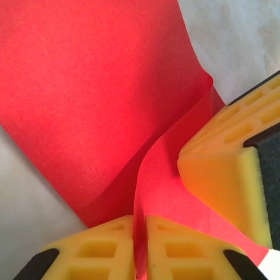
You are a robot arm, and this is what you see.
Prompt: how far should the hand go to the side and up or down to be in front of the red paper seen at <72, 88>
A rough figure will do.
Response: 0.03 m to the left, 0.05 m up

